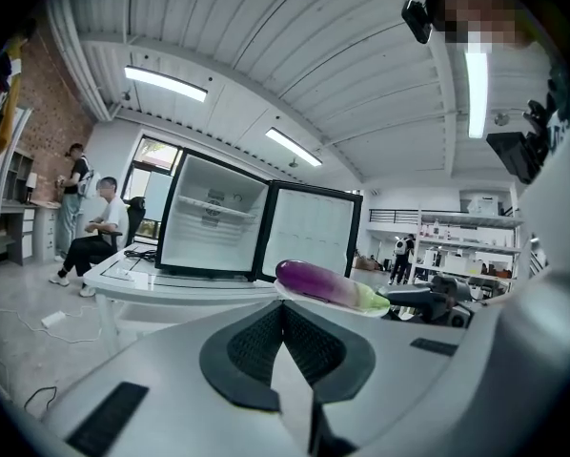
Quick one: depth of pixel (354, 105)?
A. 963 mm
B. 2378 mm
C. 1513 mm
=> C
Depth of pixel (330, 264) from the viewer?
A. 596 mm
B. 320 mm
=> A
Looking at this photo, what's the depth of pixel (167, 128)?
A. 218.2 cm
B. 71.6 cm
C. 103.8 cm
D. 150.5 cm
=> A
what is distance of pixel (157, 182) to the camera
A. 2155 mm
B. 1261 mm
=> A
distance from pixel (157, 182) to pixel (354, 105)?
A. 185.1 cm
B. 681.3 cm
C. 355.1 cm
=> C
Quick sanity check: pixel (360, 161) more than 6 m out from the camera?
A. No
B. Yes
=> A
